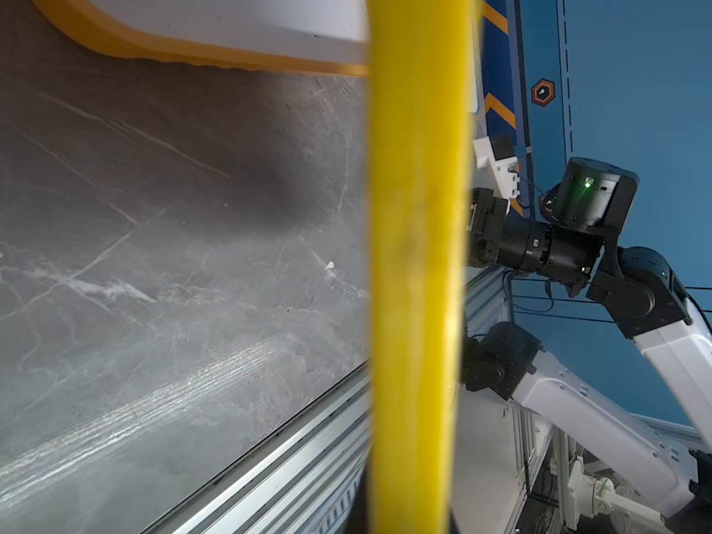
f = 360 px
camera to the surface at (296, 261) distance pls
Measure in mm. 367
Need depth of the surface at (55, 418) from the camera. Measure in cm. 24.8
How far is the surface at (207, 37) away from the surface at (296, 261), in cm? 18.8
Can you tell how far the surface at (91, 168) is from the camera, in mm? 251
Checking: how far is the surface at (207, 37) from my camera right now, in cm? 28.9
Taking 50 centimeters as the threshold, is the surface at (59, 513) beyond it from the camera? Nope.
